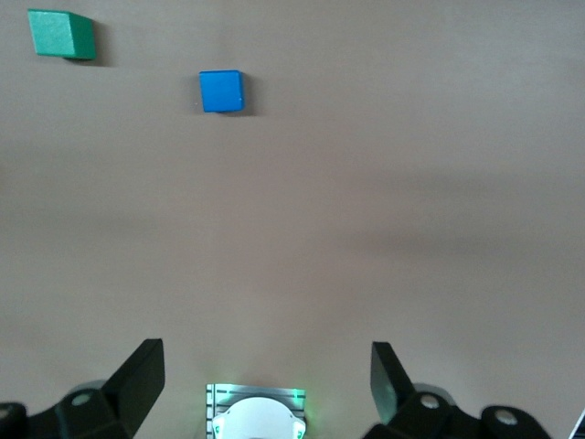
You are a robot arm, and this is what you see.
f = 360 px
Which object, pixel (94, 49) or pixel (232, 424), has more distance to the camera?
It would be pixel (232, 424).
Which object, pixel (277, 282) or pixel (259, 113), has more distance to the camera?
It would be pixel (277, 282).
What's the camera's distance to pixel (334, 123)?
Roughly 51 centimetres.
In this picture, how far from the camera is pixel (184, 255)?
Estimated at 59 centimetres.
